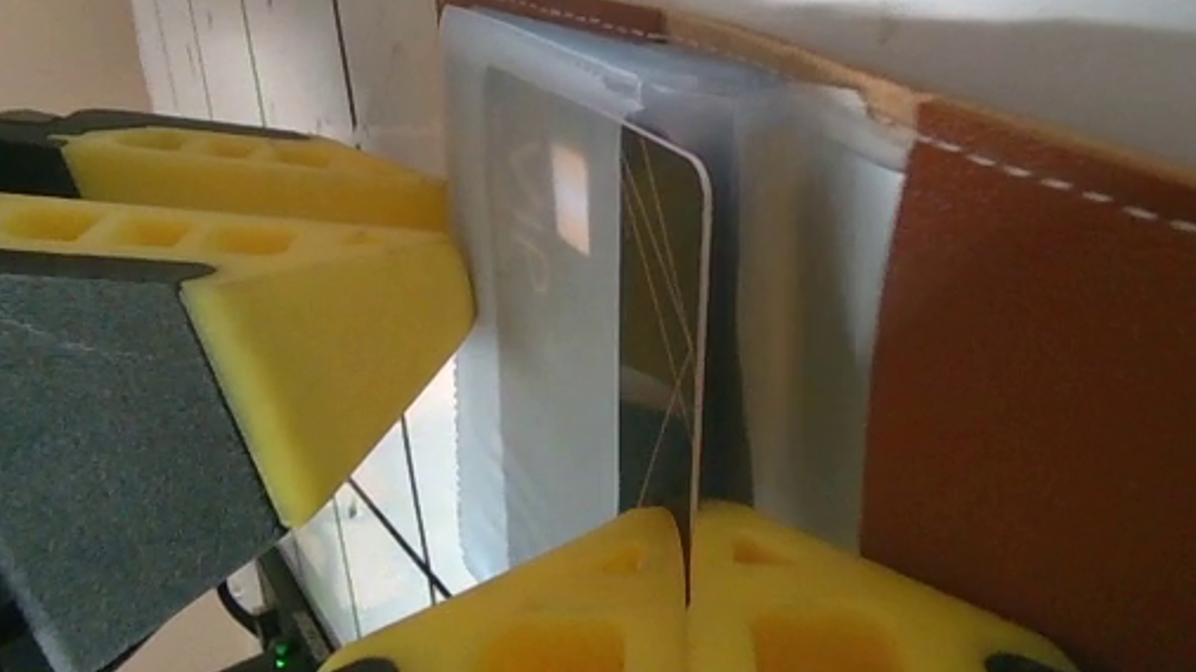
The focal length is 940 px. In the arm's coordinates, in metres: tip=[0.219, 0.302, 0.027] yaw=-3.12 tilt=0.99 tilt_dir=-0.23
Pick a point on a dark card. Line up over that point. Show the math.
Dark card: pixel (667, 325)
Going straight down, the gripper lands at: (817, 504)
Offset right in the image ≈ -0.002 m
Offset up in the image ≈ 0.024 m
Image right, in the arm's axes = (cos(yaw), sin(yaw)) = (cos(-3.12), sin(-3.12)) = (-1.000, -0.022)
Image up, in the arm's axes = (-sin(yaw), cos(yaw)) = (0.022, -1.000)
Move = offset right * image right + offset up * image up = -0.002 * (-1.000, -0.022) + 0.024 * (0.022, -1.000) = (0.003, -0.024) m
Target = tip + move = (0.219, 0.302) + (0.003, -0.024) = (0.222, 0.278) m
Length of the move = sqrt(0.003^2 + (-0.024)^2) = 0.024 m
Lined up to begin with (within 0.02 m)? 0.024 >= 0.02, so no
